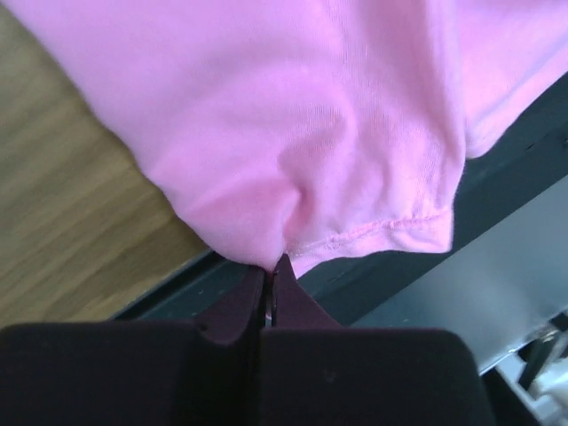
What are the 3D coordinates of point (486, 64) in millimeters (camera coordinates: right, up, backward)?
(76, 58, -130)

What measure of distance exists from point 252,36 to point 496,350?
557 millimetres

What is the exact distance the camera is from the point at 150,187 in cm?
12.0

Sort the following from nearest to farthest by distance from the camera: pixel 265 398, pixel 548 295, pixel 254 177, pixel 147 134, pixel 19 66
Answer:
pixel 265 398
pixel 19 66
pixel 147 134
pixel 254 177
pixel 548 295

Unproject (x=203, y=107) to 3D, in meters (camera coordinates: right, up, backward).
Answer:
(-0.026, 0.034, -0.108)

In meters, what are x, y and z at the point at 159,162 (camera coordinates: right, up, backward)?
(-0.041, 0.018, -0.112)

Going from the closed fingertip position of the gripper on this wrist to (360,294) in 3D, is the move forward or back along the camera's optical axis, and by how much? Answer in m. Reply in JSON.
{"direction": "forward", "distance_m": 0.079}

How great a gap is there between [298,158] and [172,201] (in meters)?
0.048

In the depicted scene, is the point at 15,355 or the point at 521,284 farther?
the point at 521,284

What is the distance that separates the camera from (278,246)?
0.138 m

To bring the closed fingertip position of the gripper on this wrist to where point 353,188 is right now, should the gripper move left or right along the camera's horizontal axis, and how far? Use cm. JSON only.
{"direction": "right", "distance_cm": 3.3}

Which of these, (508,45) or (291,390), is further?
(508,45)

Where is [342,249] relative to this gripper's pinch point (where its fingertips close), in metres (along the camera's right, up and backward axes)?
(0.031, 0.004, -0.004)

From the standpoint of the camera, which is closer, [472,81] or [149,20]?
[149,20]

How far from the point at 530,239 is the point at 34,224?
34.8cm

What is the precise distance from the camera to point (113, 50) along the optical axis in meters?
0.089

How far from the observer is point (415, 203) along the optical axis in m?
0.145

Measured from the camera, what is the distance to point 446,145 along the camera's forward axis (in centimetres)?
13.5

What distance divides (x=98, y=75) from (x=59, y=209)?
0.046 meters

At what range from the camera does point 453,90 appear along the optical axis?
11.9 centimetres

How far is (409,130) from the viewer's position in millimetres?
129

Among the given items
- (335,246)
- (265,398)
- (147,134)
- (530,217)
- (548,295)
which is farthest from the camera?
(548,295)

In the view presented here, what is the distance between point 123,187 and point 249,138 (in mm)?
45

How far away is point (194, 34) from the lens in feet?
0.307

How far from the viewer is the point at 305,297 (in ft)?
0.311

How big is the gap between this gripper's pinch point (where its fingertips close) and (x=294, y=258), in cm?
1.0

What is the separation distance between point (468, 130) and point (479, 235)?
13.0 centimetres
